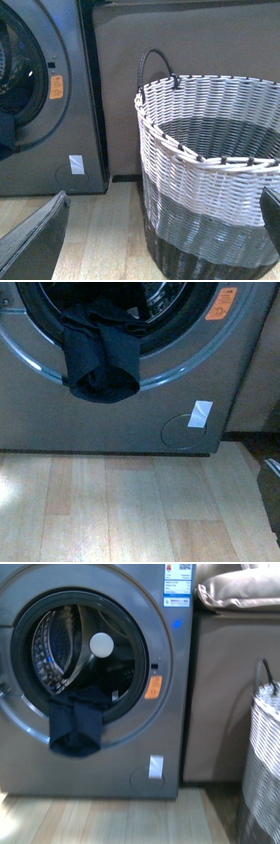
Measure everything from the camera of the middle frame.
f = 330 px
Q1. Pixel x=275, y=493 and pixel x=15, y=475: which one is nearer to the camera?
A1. Pixel x=275, y=493 is closer to the camera.

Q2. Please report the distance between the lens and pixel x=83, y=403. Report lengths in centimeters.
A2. It's about 79.4 cm away.

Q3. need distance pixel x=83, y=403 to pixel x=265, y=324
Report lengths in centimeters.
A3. approx 43.3 cm

